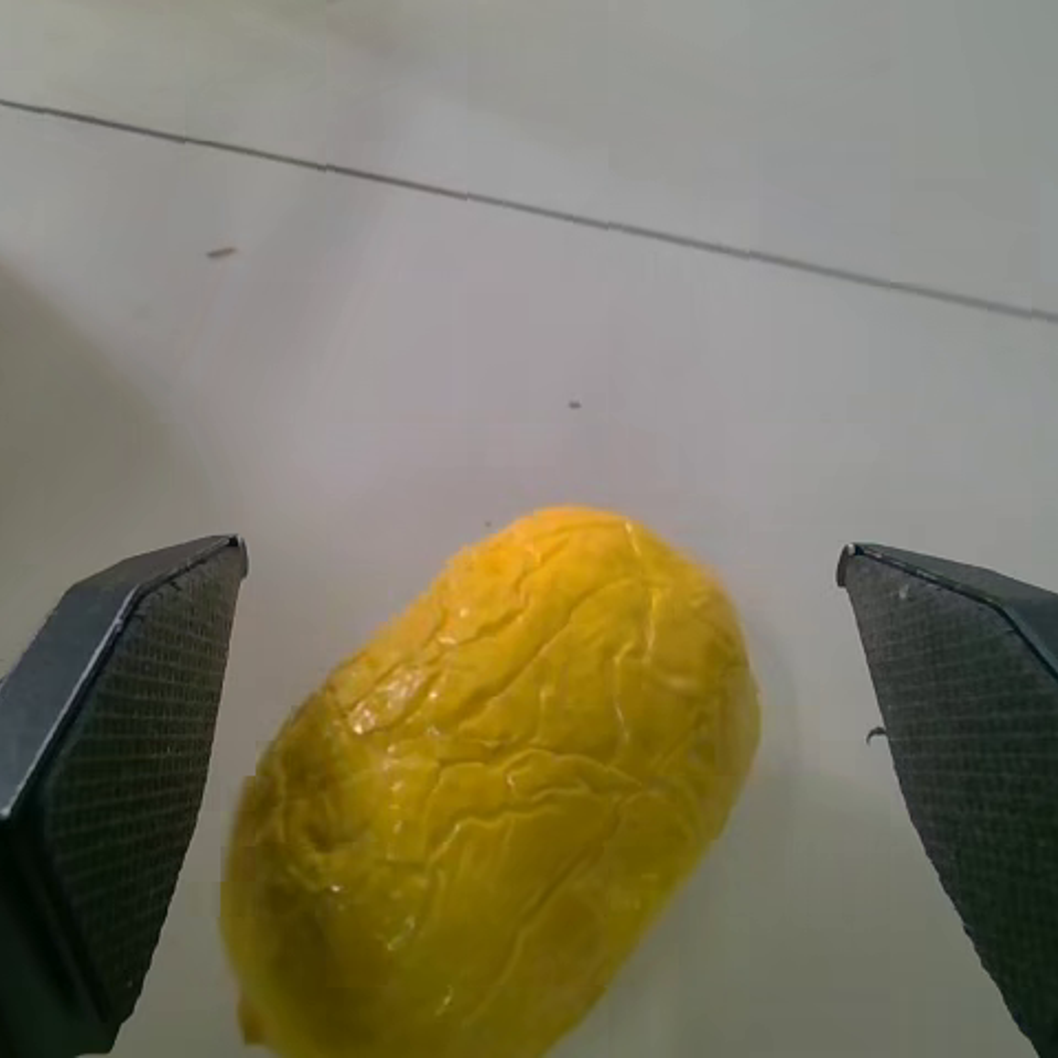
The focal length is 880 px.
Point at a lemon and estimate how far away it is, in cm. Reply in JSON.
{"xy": [470, 825], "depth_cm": 8.1}
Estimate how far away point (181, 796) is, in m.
0.077
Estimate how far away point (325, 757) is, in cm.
8.8
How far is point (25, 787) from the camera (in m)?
0.057
